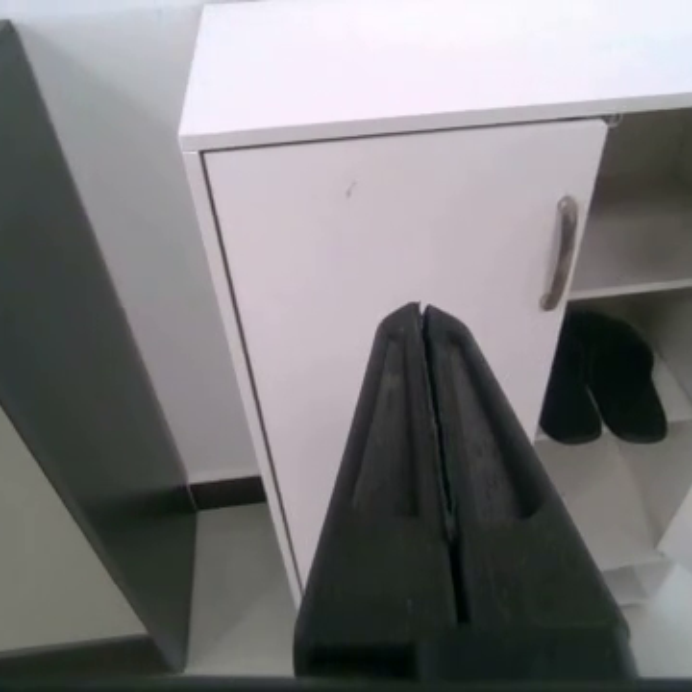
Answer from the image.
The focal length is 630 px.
**Question:** Check this for me: is the outer black slipper narrower than 8 inches? Return a boolean.
**Answer:** True

**Question:** To reach the metal handle, which is stationary, would the outer black slipper move closer to the camera or farther from the camera?
**Answer:** Closer

**Question:** To head to the metal handle, should the outer black slipper move down or up in the image?
**Answer:** Up

**Question:** Which way, right or left, should the outer black slipper be shifted to be centred horizontally in the image?
**Answer:** Left

